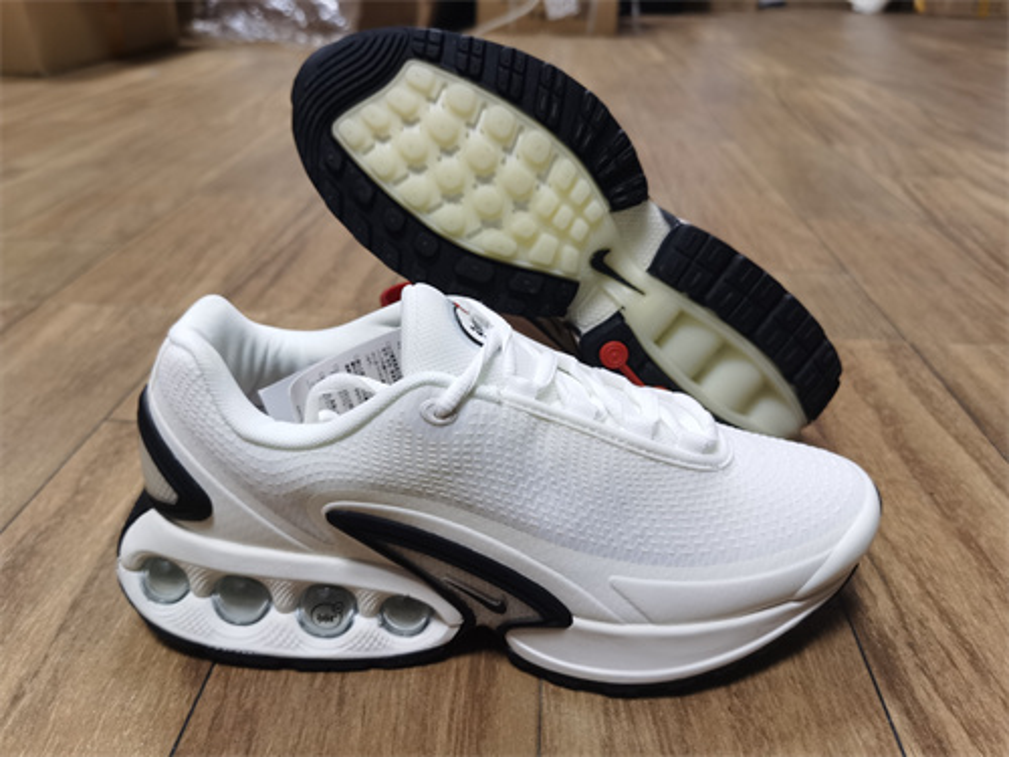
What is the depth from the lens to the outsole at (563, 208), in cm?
40.7
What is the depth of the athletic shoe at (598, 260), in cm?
40.7
